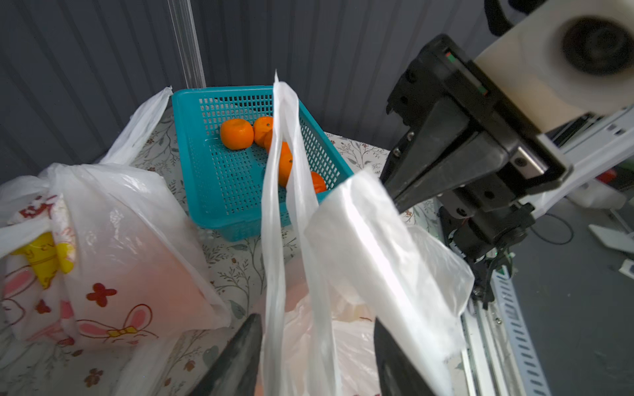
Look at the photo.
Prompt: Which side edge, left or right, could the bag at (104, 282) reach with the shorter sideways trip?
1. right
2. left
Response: 2. left

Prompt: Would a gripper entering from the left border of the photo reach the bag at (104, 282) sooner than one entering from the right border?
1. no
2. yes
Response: 2. yes

